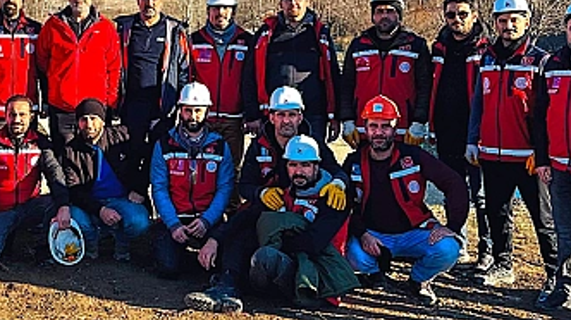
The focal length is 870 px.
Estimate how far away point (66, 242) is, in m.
6.816
